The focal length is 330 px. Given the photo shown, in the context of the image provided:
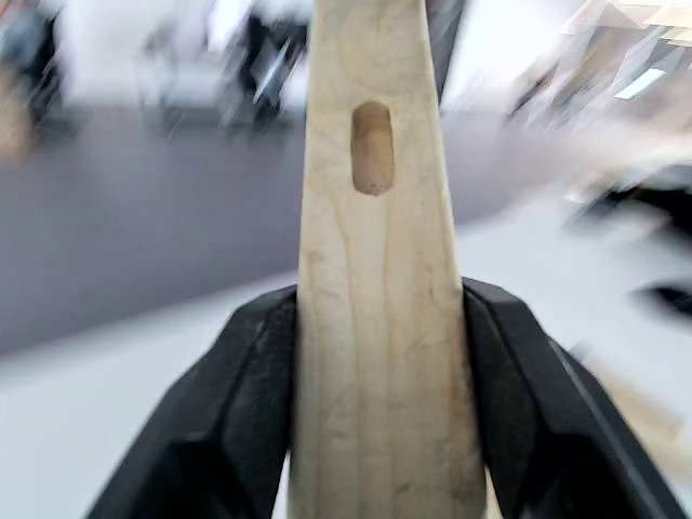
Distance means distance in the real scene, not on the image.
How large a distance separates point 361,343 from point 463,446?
31mm

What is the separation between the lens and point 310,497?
70 millimetres

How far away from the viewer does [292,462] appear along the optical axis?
7.6 centimetres

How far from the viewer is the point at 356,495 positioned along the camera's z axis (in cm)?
6.9

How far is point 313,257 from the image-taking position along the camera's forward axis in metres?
0.09

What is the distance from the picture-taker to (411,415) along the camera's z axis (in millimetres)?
72

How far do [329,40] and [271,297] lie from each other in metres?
0.09

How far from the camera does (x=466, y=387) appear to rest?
74 millimetres

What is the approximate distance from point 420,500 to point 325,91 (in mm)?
115

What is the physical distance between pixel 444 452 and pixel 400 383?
16 millimetres

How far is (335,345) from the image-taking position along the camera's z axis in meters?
0.08

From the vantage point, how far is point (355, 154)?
104 millimetres

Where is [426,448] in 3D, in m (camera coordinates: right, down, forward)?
(0.014, 0.037, 0.070)

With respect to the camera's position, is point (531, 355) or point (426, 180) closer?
point (531, 355)

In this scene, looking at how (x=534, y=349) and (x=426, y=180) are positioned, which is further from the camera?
(x=426, y=180)

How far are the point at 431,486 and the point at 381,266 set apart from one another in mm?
49

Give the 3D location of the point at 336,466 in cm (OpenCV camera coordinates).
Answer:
(-0.5, 4.1, 7.1)

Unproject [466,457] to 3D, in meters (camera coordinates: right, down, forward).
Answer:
(0.023, 0.039, 0.070)

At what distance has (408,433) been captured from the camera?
2.80 inches

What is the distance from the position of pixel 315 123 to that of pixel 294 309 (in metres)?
0.06
